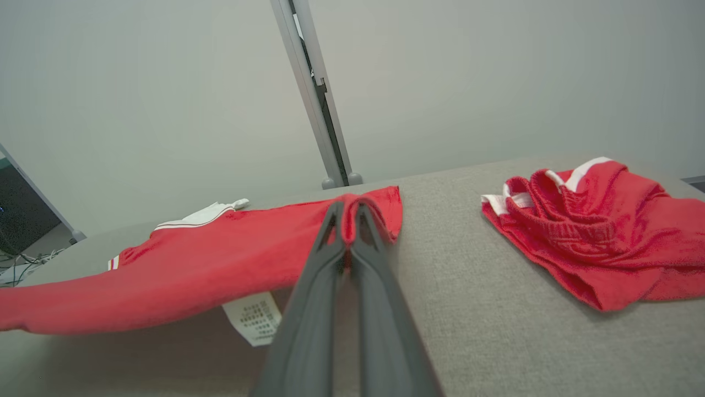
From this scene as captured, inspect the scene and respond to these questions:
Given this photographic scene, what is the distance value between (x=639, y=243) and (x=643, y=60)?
654 millimetres

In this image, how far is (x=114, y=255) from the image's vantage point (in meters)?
0.442

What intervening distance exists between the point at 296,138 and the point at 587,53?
693 millimetres

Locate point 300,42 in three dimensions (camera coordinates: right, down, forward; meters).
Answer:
(-0.114, -0.345, 0.613)

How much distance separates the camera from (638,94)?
1.937 ft

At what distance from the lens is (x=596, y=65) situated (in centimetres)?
57.3

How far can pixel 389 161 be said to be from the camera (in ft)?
2.411

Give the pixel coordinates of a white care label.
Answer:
(253, 317)

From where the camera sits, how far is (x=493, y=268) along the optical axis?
238mm

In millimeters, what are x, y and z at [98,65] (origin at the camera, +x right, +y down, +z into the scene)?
(-626, -318, 646)

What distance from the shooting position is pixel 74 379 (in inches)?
9.29

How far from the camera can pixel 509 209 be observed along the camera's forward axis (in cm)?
27.4

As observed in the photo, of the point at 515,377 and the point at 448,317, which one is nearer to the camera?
the point at 515,377

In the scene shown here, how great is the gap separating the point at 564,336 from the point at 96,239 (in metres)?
0.782

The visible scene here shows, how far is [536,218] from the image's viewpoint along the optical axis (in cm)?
22.9

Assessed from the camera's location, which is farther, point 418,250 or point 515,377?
point 418,250

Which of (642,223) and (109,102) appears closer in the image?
(642,223)

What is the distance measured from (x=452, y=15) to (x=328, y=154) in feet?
1.378
